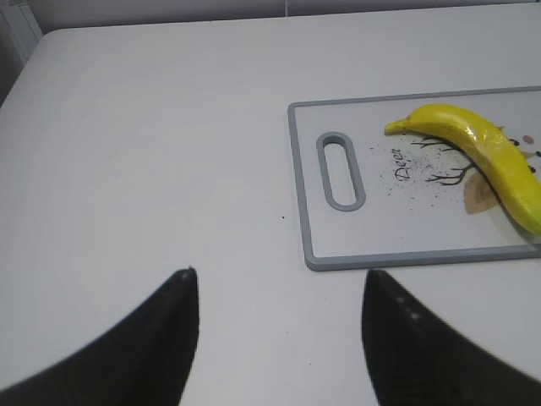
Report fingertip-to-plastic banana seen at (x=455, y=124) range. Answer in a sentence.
The gap is 0.376 metres.
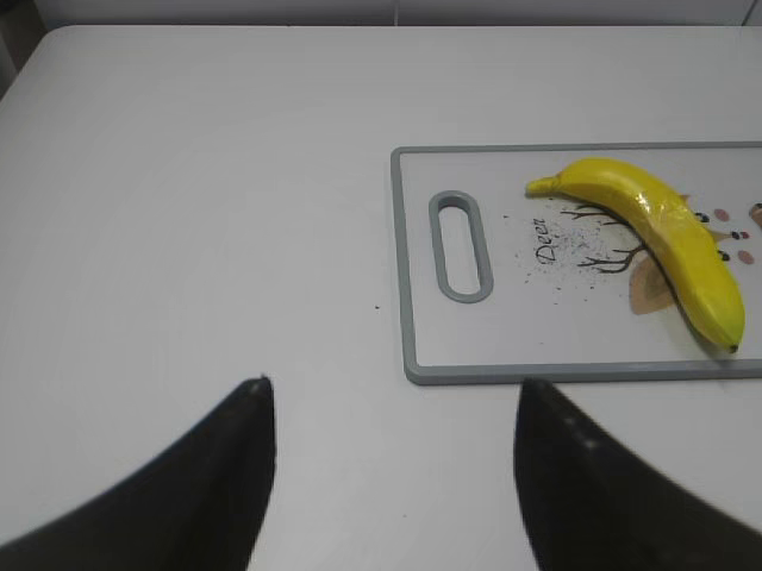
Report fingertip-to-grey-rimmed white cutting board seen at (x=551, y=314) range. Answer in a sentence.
The gap is 0.297 metres.
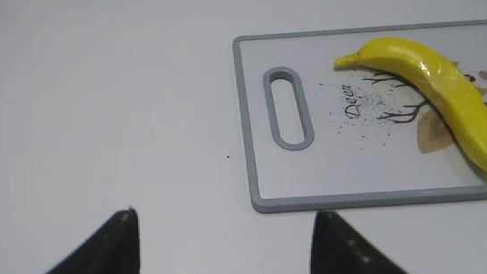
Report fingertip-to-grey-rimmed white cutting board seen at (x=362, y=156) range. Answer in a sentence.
The gap is 0.302 metres.
